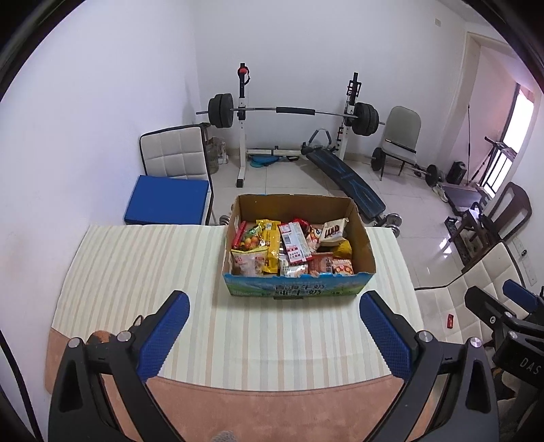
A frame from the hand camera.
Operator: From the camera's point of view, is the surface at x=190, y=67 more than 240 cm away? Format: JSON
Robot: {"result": false}
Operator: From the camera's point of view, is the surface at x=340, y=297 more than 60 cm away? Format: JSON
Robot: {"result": false}
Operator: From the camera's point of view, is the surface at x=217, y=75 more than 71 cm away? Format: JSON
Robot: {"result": true}
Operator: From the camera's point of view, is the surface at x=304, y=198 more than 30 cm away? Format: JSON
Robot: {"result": true}
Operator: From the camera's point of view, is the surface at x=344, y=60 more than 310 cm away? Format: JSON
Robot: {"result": false}
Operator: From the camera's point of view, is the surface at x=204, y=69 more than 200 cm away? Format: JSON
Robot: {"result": false}
